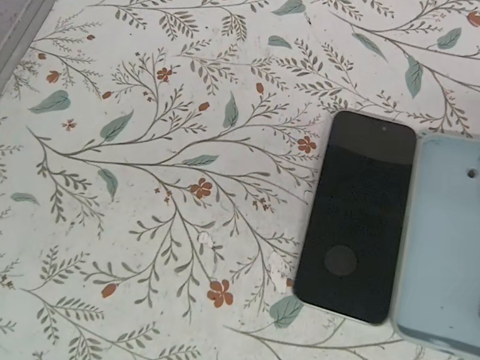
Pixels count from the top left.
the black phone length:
145mm
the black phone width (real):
69mm
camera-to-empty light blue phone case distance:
312mm
